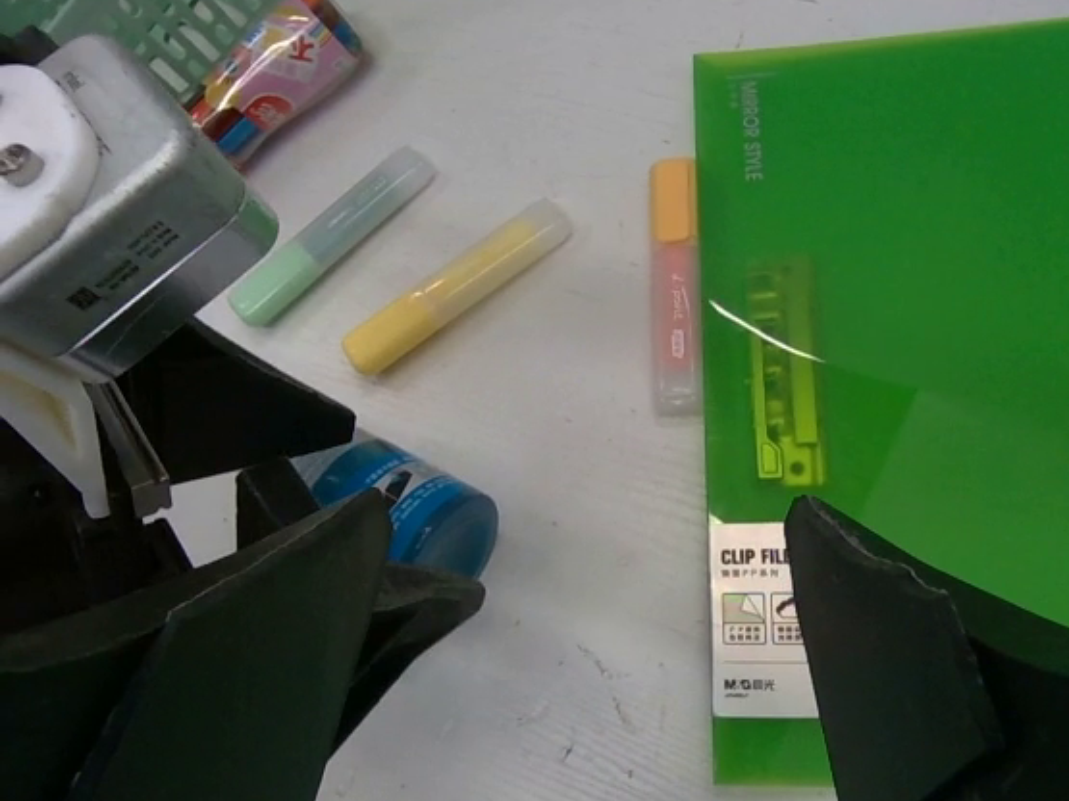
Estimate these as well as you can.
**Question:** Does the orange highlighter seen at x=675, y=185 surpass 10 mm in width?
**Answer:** yes

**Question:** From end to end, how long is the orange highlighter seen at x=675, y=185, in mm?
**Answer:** approx. 116 mm

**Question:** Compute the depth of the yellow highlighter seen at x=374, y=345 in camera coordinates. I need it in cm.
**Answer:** approx. 34 cm

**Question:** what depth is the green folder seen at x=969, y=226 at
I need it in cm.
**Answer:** approx. 31 cm

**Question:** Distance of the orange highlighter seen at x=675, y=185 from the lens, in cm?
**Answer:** approx. 33 cm

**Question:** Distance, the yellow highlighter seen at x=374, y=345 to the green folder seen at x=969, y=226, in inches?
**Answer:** approx. 10 in

